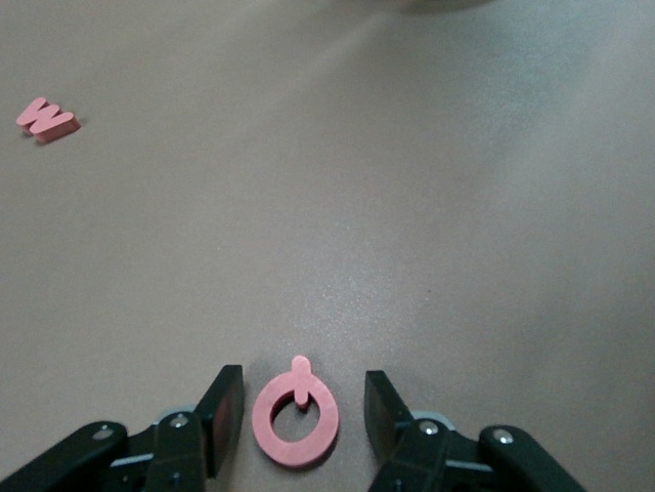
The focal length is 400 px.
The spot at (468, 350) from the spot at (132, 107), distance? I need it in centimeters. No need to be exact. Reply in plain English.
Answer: The estimated distance from the spot at (132, 107) to the spot at (468, 350) is 24cm.
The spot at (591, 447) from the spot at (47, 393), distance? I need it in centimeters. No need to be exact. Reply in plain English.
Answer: The estimated distance from the spot at (47, 393) to the spot at (591, 447) is 21cm.
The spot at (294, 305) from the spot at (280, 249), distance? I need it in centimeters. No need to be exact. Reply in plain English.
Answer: The estimated distance from the spot at (280, 249) to the spot at (294, 305) is 3cm.
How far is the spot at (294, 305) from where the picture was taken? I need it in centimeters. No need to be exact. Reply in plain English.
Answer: Along the camera's viewing axis, the spot at (294, 305) is 18cm out.
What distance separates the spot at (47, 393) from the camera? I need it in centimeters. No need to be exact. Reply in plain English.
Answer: From the lens, the spot at (47, 393) is about 16cm away.
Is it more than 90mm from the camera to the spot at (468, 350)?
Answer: yes
